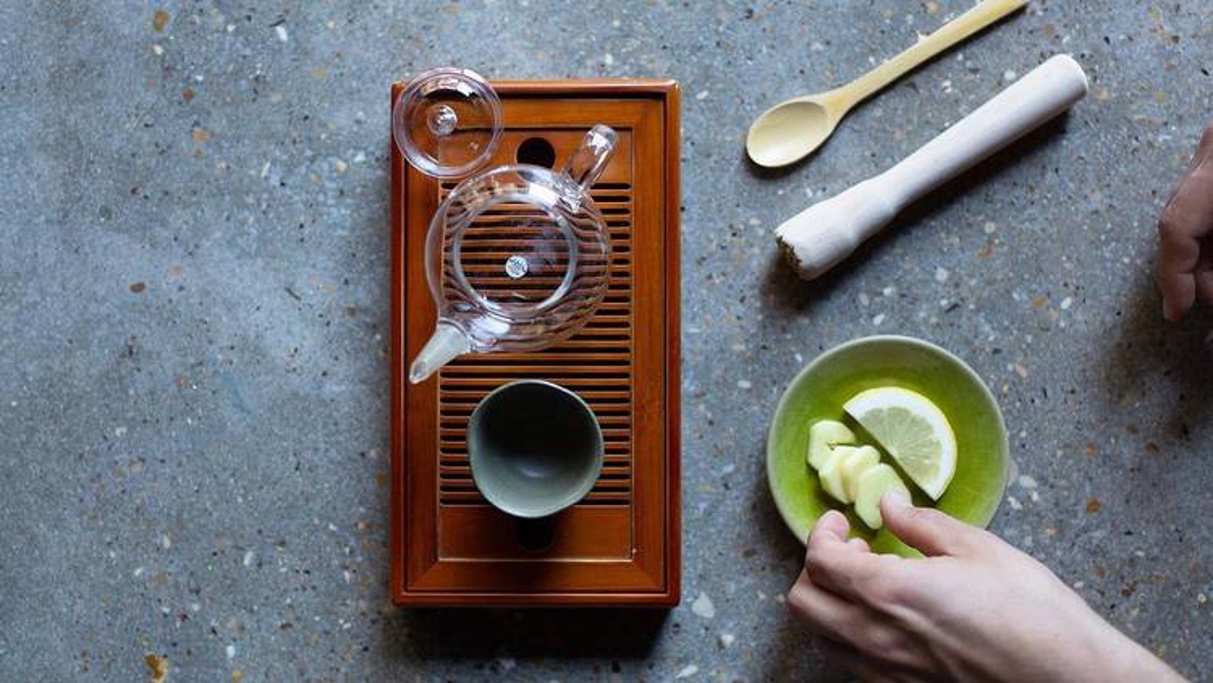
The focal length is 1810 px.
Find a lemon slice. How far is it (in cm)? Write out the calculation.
Pixel: (909, 434)
Edge pixels: (867, 390), (951, 479)
Span in pixels = sqrt((951 - 867)**2 + (479 - 390)**2) = 122 px
Real span ~ 6.2 cm
Depth = focal length * real span / span in pixels = 1810 * 6.2 / 122 = 92.0 cm
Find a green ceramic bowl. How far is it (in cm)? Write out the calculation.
Pixel: (883, 373)
Edge pixels: (767, 437), (1003, 428)
Span in pixels = sqrt((1003 - 767)**2 + (437 - 428)**2) = 236 px
Real span ~ 12.0 cm
Depth = focal length * real span / span in pixels = 1810 * 12.0 / 236 = 92.0 cm
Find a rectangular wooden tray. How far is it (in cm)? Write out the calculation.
Pixel: (589, 366)
Edge pixels: (511, 604), (604, 80)
Span in pixels = sqrt((604 - 511)**2 + (604 - 80)**2) = 532 px
Real span ~ 26.7 cm
Depth = focal length * real span / span in pixels = 1810 * 26.7 / 532 = 90.8 cm
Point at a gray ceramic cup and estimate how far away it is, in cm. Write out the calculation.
Pixel: (534, 449)
Edge pixels: (495, 390), (571, 504)
Span in pixels = sqrt((571 - 495)**2 + (504 - 390)**2) = 137 px
Real span ~ 6.7 cm
Depth = focal length * real span / span in pixels = 1810 * 6.7 / 137 = 88.5 cm
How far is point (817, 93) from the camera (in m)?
0.943
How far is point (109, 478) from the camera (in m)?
0.955
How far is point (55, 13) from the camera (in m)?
0.962
